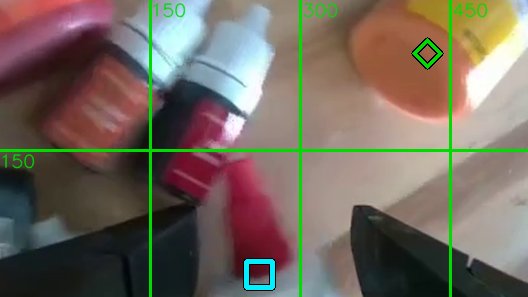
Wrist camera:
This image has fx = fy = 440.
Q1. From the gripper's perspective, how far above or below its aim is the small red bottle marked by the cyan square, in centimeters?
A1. Down by 0.2 cm.

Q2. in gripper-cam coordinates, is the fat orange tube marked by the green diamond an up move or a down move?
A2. Up.

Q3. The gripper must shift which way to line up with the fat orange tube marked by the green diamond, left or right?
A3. Right.

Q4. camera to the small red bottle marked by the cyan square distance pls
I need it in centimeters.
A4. Approximately 9.2 cm.

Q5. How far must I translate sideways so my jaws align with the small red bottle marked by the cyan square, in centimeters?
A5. Left by 0.6 cm.

